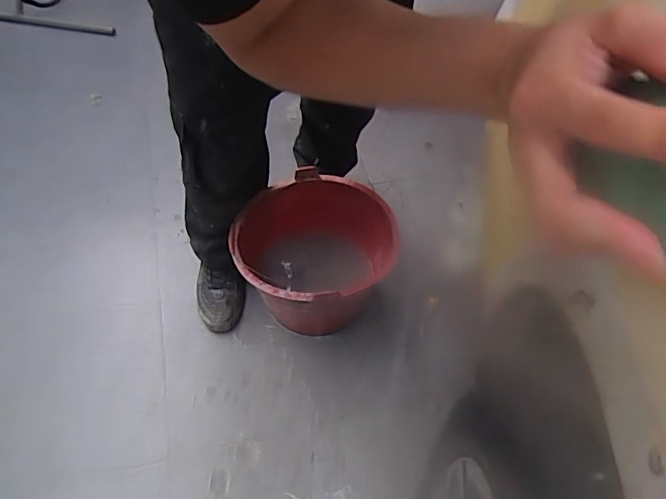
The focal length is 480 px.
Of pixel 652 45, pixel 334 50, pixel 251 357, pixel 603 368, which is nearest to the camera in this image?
pixel 652 45

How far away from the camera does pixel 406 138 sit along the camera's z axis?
4.651 ft

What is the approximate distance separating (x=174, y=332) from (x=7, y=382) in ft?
1.341

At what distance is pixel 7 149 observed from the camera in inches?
58.07

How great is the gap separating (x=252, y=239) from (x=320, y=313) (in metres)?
0.231

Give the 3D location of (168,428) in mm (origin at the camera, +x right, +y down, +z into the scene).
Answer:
(-335, 366, 974)

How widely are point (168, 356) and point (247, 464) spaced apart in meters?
0.291

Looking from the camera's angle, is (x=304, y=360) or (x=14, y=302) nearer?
(x=304, y=360)

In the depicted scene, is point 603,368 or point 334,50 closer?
point 603,368

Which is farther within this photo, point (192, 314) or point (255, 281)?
point (192, 314)

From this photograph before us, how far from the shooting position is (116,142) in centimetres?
161.4

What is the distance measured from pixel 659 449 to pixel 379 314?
3.109ft

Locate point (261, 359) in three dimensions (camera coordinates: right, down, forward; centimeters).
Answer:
(-15.9, 24.5, 107.0)

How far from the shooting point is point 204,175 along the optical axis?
2.565ft

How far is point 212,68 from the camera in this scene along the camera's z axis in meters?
0.633

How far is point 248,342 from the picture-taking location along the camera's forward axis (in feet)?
3.580

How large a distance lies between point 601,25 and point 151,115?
1601 millimetres

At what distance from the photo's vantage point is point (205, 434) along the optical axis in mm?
1014

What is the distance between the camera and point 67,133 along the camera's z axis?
1.594m

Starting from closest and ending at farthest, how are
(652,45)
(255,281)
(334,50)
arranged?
(652,45)
(334,50)
(255,281)

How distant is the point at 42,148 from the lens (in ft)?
5.057

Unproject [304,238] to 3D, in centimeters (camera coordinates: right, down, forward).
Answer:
(-6.7, -2.6, 112.4)

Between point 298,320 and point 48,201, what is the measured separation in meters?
0.956
